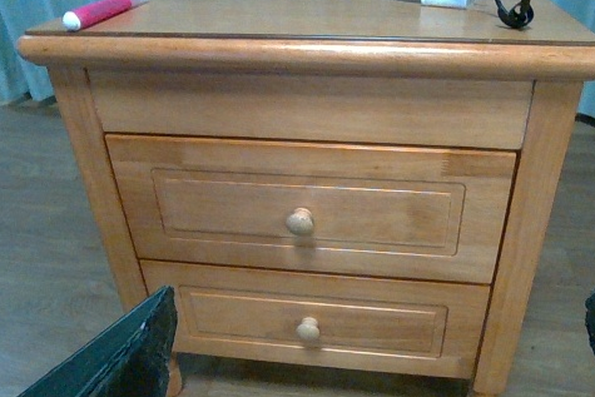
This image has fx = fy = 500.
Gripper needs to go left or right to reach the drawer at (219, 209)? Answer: left
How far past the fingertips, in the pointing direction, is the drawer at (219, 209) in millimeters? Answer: around 346 millimeters
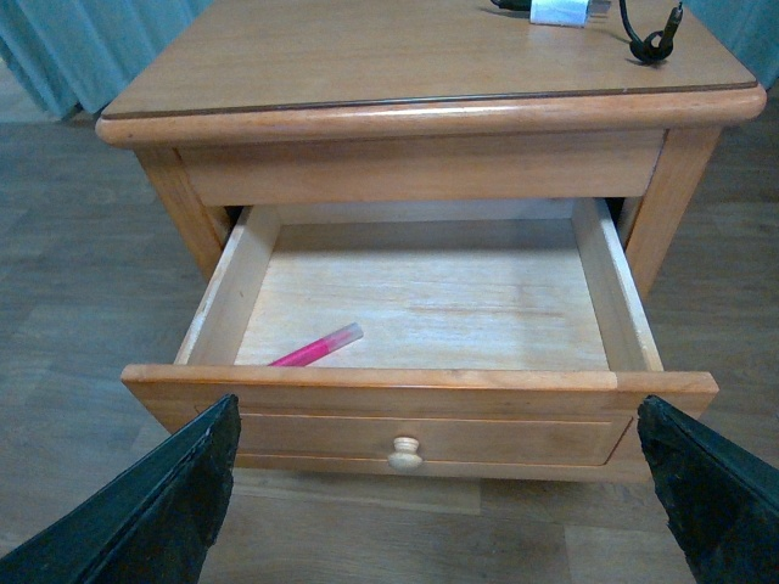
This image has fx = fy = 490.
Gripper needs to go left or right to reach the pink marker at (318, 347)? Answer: left
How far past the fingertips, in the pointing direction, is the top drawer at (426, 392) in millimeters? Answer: around 148 millimeters
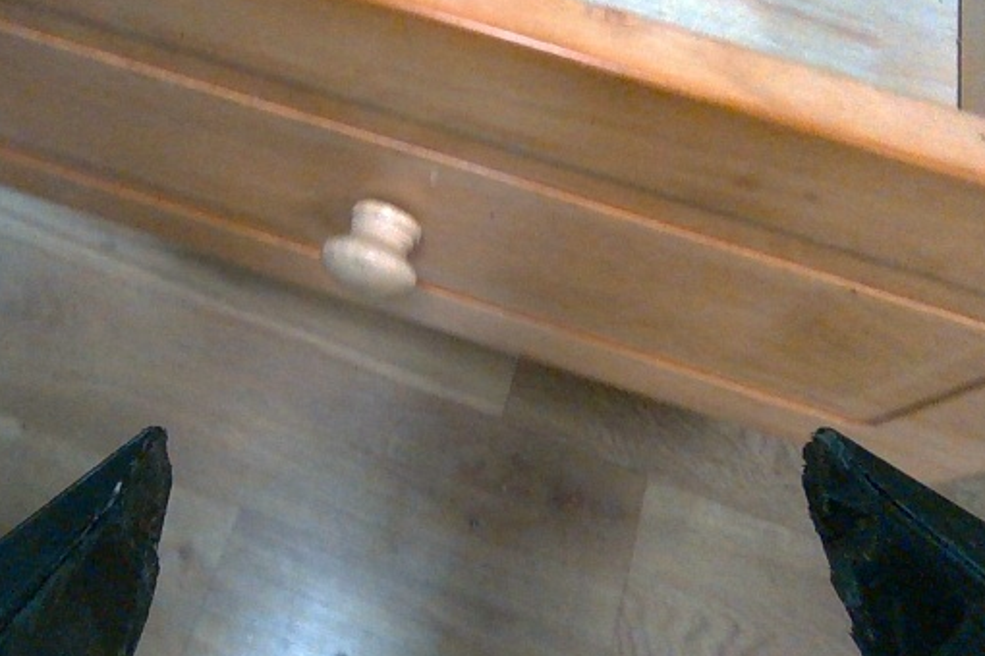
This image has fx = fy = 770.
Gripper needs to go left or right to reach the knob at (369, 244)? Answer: left
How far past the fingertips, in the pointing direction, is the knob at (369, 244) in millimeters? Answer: around 92 millimeters
